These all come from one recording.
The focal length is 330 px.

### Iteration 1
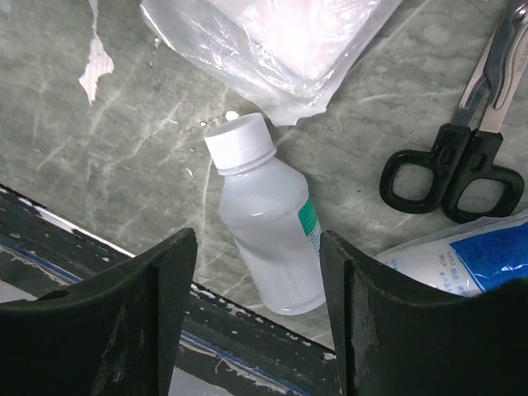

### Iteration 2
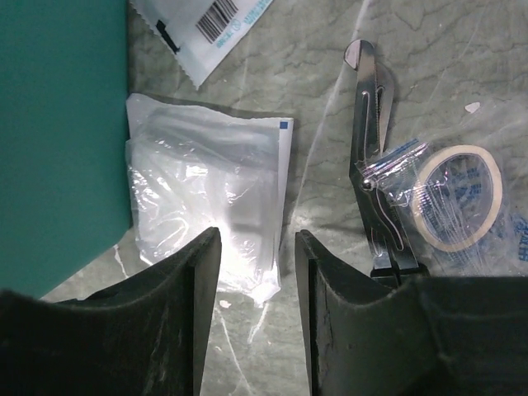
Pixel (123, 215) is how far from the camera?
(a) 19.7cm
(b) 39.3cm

a

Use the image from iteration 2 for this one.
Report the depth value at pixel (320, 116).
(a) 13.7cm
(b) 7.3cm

a

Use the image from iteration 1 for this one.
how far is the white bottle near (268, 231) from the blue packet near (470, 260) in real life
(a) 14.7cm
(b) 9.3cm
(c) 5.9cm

b

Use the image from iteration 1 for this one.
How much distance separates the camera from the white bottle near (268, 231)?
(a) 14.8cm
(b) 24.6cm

a

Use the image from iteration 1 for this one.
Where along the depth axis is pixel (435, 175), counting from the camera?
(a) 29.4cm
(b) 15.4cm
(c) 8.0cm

b

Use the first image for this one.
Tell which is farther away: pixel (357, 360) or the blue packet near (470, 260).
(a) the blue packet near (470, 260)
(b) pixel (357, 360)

a

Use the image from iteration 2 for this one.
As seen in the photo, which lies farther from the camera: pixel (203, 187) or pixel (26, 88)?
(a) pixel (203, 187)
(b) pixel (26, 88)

a

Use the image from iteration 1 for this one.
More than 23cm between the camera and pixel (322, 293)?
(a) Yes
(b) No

b

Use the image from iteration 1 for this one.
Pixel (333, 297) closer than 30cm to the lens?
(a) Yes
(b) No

a

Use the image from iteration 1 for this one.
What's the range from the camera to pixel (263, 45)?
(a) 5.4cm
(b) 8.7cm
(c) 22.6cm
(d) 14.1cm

d

